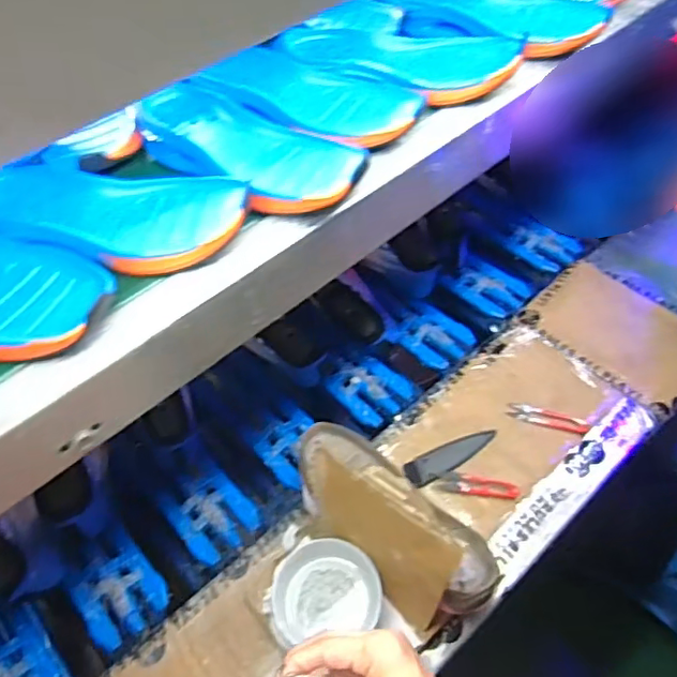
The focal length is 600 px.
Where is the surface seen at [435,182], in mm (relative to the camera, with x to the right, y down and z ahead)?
(95, -152, 585)

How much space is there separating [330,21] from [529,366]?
0.516 m

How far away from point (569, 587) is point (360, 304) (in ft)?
2.903

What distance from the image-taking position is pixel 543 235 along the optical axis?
1054mm

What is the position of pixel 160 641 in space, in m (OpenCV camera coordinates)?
(-0.197, 0.334, 0.661)

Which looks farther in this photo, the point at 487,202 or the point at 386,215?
the point at 487,202

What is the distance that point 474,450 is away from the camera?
76.5 centimetres

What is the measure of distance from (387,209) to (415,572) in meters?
0.356

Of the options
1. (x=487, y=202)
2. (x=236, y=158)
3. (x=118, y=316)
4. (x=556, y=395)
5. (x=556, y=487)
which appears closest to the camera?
(x=118, y=316)

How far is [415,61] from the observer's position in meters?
0.616

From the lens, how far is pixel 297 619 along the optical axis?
2.088 ft

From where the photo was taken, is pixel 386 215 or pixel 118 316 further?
pixel 386 215

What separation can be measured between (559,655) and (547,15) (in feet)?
4.183

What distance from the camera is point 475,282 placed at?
99.6 cm

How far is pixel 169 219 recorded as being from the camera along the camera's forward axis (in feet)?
1.609

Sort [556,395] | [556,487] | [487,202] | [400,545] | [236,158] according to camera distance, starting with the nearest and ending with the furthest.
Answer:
[236,158]
[400,545]
[556,487]
[556,395]
[487,202]

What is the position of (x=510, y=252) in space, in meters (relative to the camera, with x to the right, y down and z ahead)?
(0.302, -0.151, 1.053)

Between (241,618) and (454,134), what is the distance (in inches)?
22.04

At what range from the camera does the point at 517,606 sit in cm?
137.0

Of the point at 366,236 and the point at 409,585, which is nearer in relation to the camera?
the point at 366,236

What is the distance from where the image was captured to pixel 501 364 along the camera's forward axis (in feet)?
2.791

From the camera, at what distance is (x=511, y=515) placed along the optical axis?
2.381 ft

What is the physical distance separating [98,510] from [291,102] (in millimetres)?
558
